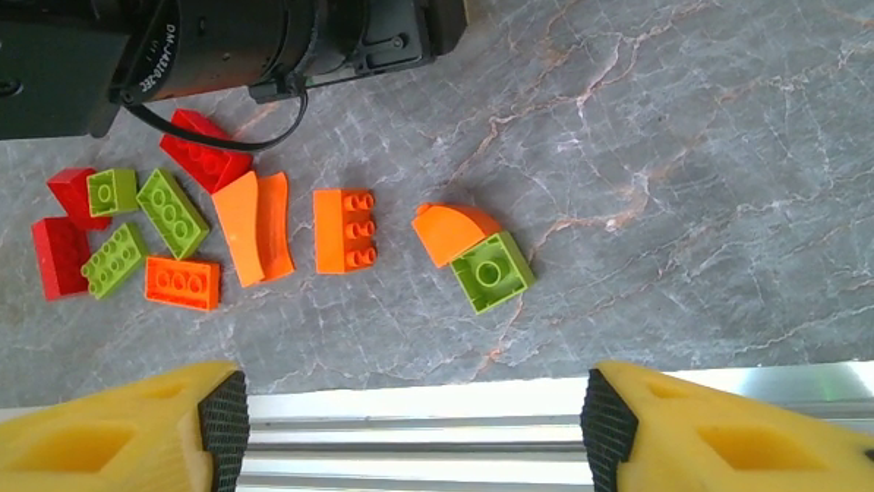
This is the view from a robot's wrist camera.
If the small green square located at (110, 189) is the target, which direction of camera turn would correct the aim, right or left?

Left

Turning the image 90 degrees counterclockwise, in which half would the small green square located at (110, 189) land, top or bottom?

Bottom

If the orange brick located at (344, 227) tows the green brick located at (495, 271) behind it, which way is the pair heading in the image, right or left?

Left

